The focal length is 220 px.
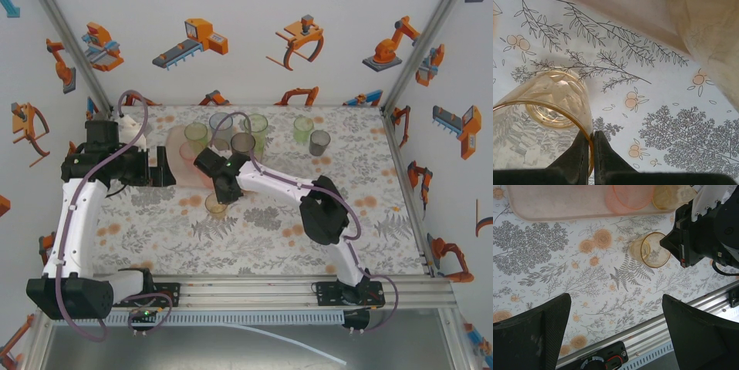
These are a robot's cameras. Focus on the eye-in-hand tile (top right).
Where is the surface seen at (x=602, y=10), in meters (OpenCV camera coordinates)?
(-0.011, -0.062, 0.170)

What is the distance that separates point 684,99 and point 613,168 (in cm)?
14.1

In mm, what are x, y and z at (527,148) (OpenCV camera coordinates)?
(-69, 43, 165)

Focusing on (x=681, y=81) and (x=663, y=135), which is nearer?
(x=681, y=81)

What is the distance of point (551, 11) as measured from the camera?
16.9 centimetres

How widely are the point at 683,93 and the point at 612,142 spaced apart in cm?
8.4

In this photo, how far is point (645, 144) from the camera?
8.89 inches

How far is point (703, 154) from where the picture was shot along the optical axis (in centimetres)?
23.4

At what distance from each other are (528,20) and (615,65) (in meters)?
0.078

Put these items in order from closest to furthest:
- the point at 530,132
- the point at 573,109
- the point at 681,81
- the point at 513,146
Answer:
the point at 573,109, the point at 513,146, the point at 530,132, the point at 681,81

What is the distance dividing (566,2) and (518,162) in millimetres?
123

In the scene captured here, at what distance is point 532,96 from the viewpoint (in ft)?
0.405

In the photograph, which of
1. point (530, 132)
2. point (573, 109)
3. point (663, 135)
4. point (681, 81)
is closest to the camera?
point (573, 109)

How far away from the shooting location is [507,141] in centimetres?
15.0

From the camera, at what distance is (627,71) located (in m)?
0.192

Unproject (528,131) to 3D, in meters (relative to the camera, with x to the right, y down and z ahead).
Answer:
(-0.072, 0.032, 0.174)

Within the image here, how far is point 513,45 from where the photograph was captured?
178 millimetres

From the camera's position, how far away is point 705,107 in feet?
0.690

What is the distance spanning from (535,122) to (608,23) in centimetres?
10.2

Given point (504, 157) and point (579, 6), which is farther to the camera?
point (579, 6)

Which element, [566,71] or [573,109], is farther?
[566,71]

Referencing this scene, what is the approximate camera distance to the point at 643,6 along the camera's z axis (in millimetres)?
168
